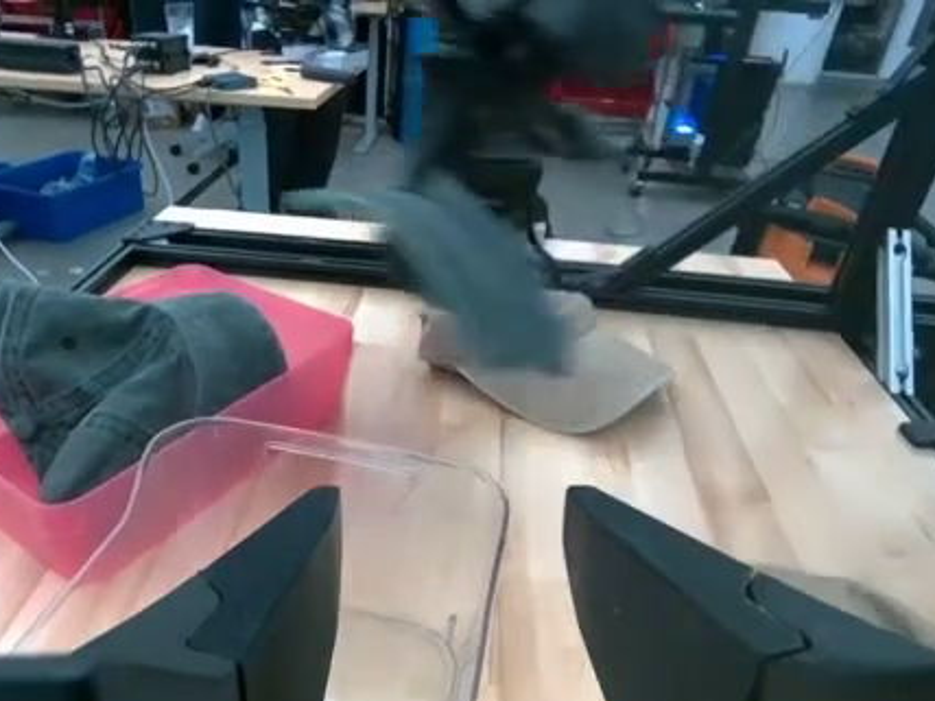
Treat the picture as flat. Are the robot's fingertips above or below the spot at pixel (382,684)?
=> above
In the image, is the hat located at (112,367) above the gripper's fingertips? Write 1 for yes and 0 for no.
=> 1
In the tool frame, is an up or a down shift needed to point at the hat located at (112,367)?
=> down
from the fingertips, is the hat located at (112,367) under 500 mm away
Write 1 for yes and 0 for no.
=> 1
